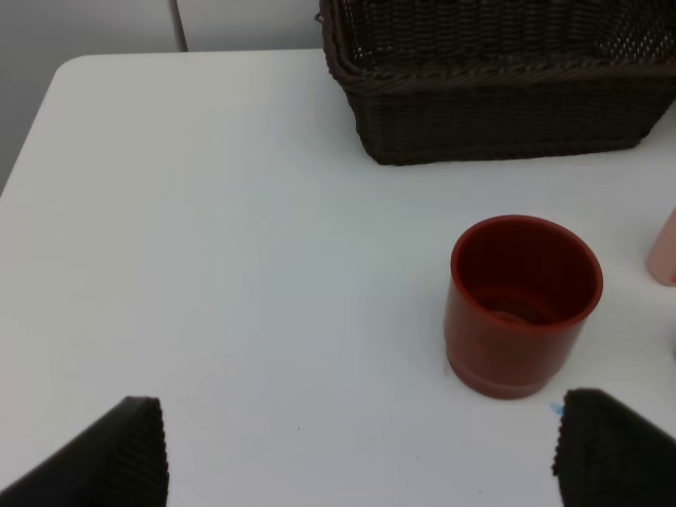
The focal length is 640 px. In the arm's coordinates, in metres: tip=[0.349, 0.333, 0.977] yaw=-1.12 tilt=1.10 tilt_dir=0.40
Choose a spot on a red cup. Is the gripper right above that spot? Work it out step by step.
Red cup: at (524, 300)
Where the gripper would land: below the picture
Offset right in the picture ≈ 0.145 m
Offset up in the picture ≈ 0.202 m
Picture right, in the arm's axes = (cos(yaw), sin(yaw)) = (cos(-1.12), sin(-1.12)) = (0.436, -0.900)
Picture up, in the arm's axes = (-sin(yaw), cos(yaw)) = (0.900, 0.436)
Move = offset right × picture right + offset up × picture up = 0.145 × (0.436, -0.900) + 0.202 × (0.900, 0.436) = (0.245, -0.042) m
Goal = tip + move = (0.349, 0.333) + (0.245, -0.042) = (0.594, 0.291) m
Length of the move = √(0.245² + (-0.042)²) = 0.249 m
Lined up (within 0.02 m)? 0.249 ≥ 0.02, so no
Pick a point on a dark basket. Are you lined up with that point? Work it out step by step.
Dark basket: at (498, 85)
Where the gripper would land: below the picture
Offset right in the picture ≈ 0.130 m
Offset up in the picture ≈ 0.347 m
Picture right, in the arm's axes = (cos(yaw), sin(yaw)) = (cos(-1.12), sin(-1.12)) = (0.436, -0.900)
Picture up, in the arm's axes = (-sin(yaw), cos(yaw)) = (0.900, 0.436)
Move = offset right × picture right + offset up × picture up = 0.130 × (0.436, -0.900) + 0.347 × (0.900, 0.436) = (0.369, 0.034) m
Goal = tip + move = (0.349, 0.333) + (0.369, 0.034) = (0.718, 0.367) m
Length of the move = √(0.369² + 0.034²) = 0.371 m
Lined up (within 0.02 m)? 0.371 ≥ 0.02, so no
